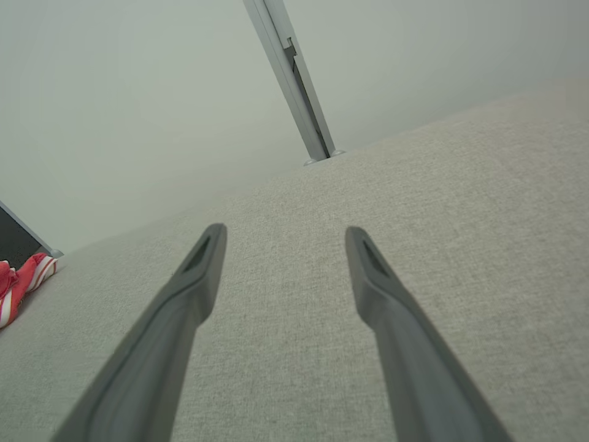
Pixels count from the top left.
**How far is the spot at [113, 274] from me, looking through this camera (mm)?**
390

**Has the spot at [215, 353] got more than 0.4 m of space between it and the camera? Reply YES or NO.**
NO

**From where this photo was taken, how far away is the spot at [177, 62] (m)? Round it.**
0.63

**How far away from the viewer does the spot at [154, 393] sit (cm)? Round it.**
6

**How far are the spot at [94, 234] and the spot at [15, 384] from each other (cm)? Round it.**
78

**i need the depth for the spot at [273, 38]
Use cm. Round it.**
58

